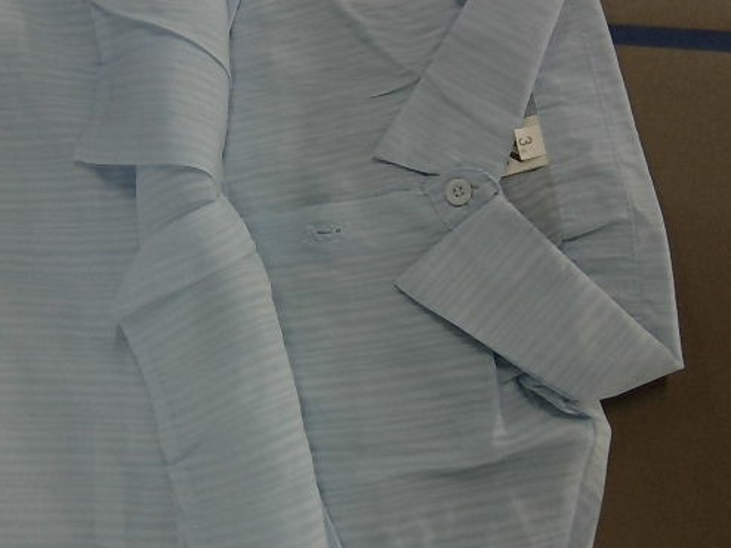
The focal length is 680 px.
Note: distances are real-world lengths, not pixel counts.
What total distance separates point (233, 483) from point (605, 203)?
0.194m

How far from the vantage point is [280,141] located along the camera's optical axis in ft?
1.030

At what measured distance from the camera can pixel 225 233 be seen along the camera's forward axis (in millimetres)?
271

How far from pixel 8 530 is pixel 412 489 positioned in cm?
16.0

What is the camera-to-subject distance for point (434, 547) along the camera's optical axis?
27.5 cm

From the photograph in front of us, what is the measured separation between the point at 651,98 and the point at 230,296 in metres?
0.209

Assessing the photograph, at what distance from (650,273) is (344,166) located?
0.457 ft

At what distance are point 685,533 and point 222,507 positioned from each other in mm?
187

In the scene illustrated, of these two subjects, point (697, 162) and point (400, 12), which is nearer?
point (697, 162)

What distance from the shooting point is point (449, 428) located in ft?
0.923

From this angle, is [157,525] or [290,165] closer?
[157,525]

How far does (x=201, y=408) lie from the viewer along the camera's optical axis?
259 mm

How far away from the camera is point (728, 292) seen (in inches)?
11.71

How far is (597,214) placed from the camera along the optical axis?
303mm

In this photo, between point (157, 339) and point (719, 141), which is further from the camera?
point (719, 141)

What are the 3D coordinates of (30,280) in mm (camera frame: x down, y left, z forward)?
(3, 144, 288)

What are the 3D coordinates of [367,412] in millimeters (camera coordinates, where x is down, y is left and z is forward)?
(57, -1, 285)

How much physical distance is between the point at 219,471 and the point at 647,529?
176mm

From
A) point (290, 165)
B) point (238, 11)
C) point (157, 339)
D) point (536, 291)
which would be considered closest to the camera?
point (157, 339)

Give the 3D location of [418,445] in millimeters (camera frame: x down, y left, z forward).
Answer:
(69, -21, 281)

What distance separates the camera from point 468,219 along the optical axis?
296mm

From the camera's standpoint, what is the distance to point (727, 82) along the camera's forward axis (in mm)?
310

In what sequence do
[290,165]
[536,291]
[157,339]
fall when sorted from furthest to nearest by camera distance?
[290,165], [536,291], [157,339]
